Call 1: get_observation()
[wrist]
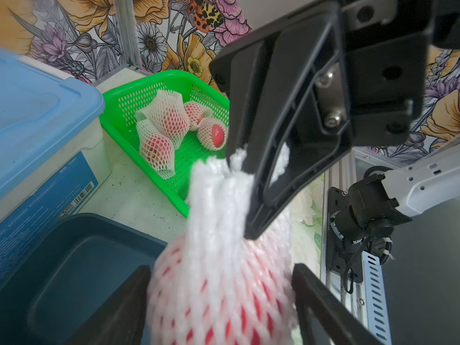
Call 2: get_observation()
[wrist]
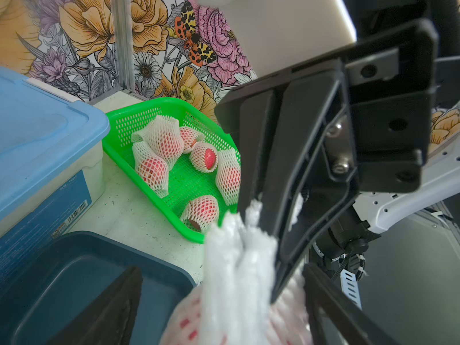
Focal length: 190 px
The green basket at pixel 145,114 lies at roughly 50.7 cm from the camera.
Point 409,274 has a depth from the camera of 52.7 cm.
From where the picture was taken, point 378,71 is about 8.2 cm away.
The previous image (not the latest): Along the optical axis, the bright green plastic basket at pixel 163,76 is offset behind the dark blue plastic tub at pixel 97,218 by 19.4 cm.
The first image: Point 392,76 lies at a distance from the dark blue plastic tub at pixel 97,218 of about 36.7 cm.
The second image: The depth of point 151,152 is 44.6 cm.
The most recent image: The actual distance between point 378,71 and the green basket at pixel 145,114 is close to 52.5 cm.
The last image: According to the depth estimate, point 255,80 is 11.2 cm from the camera.
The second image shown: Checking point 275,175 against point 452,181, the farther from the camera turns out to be point 452,181.
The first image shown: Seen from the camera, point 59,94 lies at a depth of 27.4 cm.
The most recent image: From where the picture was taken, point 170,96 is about 72.3 cm away.
